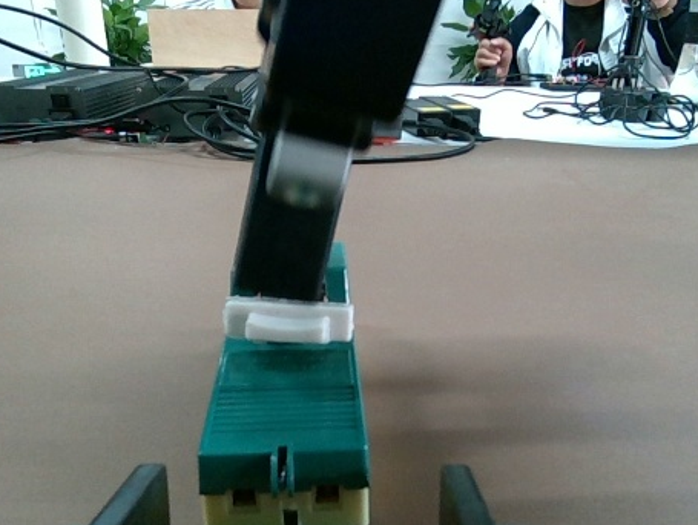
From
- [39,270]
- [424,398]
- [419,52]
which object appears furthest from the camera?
[39,270]

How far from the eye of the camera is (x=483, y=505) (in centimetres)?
12.8

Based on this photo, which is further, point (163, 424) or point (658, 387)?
point (658, 387)

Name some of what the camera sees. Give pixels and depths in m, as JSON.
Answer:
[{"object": "dark green block", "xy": [286, 432], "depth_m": 0.153}]

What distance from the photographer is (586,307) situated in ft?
0.941

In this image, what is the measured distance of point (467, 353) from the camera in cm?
24.6

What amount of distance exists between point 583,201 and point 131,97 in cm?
53.0

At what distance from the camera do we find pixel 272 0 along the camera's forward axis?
15.6 cm

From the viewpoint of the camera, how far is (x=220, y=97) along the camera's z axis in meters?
0.671

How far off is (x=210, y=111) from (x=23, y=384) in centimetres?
47.1

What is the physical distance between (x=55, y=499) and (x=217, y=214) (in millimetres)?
272

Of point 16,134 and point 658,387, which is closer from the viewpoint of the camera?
point 658,387

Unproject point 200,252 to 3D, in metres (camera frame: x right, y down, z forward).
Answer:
(-0.088, -0.006, 0.353)

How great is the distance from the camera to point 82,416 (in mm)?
205

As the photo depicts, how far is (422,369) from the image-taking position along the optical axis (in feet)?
0.773

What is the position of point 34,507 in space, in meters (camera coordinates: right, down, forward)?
(-0.090, 0.070, 0.166)

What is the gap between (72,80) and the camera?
72.6 cm

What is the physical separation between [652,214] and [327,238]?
0.344 meters
